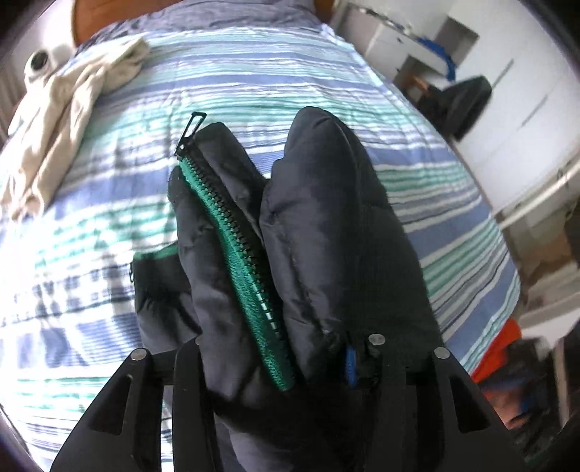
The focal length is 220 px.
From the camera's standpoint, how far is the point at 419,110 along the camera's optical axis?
1.324 meters

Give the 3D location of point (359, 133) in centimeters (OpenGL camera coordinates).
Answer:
(16.3, 25.9, -46.1)

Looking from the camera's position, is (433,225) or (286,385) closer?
(286,385)

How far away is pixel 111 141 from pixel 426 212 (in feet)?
2.086

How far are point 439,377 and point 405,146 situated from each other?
588mm

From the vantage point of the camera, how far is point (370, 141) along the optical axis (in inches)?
18.09

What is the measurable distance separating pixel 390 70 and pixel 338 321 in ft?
6.545

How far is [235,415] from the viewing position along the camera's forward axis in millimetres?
67

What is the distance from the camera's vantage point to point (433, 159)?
0.506 meters

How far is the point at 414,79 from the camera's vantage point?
1.360 m

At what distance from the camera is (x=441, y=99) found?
3.719 feet

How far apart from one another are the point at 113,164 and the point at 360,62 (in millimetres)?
978

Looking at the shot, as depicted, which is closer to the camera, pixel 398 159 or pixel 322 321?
pixel 322 321

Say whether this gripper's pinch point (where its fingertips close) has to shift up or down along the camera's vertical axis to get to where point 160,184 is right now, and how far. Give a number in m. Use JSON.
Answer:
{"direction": "up", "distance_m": 0.122}

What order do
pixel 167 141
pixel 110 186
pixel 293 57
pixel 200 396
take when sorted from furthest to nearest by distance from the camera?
pixel 293 57
pixel 167 141
pixel 110 186
pixel 200 396

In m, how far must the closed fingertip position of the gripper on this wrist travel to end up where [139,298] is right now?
0.175

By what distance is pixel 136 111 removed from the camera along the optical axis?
0.328 meters

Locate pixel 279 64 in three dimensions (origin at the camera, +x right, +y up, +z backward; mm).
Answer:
(-28, 570, -544)

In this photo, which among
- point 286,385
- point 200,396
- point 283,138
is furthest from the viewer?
point 283,138

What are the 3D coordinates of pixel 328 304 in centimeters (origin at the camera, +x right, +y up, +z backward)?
(1.6, -2.3, -8.8)

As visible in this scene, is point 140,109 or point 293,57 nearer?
point 140,109

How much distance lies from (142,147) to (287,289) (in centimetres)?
36.4

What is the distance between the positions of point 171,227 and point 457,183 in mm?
712

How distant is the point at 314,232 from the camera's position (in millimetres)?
95

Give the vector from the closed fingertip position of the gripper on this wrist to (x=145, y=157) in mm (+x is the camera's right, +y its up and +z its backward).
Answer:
(-228, 175, -159)

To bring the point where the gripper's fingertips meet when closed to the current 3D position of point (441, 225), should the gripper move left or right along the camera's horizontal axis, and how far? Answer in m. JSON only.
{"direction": "right", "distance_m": 0.337}

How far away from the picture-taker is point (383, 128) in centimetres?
50.0
